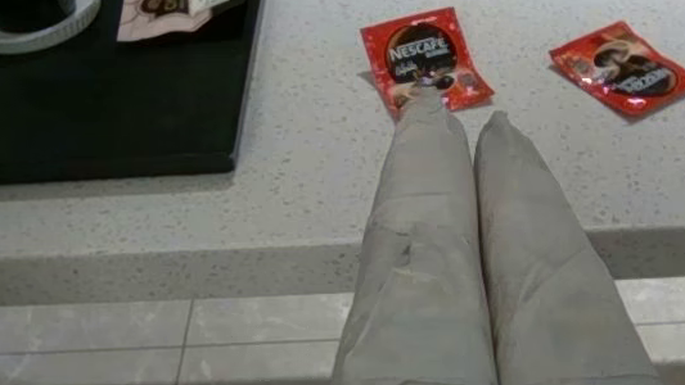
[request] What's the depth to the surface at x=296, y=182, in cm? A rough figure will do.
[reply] approximately 46 cm
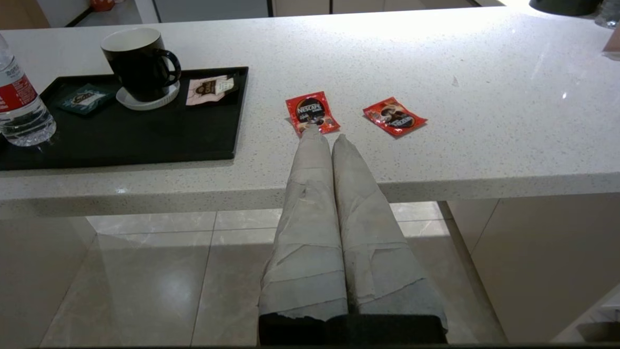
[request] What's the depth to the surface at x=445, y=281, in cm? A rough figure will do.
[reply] approximately 125 cm
